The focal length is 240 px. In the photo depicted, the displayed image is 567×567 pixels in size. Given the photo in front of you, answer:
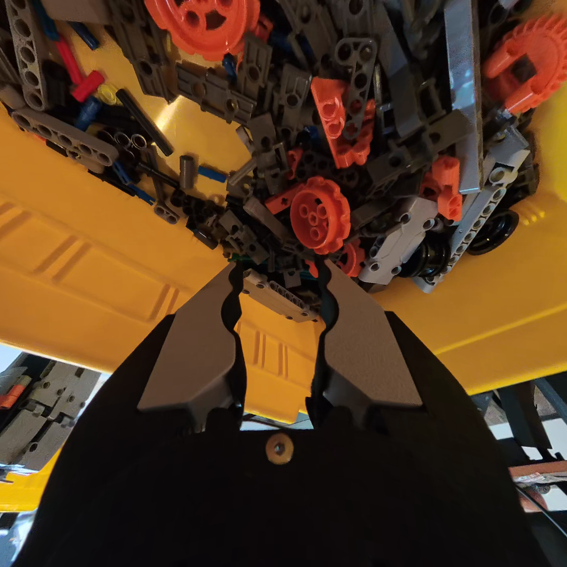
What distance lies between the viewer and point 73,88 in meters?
0.109

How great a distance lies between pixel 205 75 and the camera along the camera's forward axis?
0.346ft

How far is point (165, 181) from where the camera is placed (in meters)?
0.137

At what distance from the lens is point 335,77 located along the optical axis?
0.099 m

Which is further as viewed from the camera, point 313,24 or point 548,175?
point 548,175

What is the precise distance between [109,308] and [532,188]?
237 millimetres

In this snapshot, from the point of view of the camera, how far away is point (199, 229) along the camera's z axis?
16.1 centimetres

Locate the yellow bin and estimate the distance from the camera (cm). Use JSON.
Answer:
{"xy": [92, 276], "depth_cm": 11.2}

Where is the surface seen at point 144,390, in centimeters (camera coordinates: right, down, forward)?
(-3.8, 3.0, 6.6)

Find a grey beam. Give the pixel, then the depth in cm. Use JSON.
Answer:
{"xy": [277, 296], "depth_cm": 17.7}

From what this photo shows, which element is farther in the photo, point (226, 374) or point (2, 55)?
point (2, 55)

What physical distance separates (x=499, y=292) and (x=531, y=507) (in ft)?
5.653

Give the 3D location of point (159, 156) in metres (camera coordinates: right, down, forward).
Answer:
(-0.070, -0.072, 0.134)

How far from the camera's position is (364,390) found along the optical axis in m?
0.065

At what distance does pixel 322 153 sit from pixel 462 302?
0.404 ft

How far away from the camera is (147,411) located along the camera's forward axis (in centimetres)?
6.1

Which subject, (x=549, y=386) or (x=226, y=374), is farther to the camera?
(x=549, y=386)

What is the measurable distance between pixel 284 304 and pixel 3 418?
0.231 metres

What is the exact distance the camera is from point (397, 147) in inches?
4.00
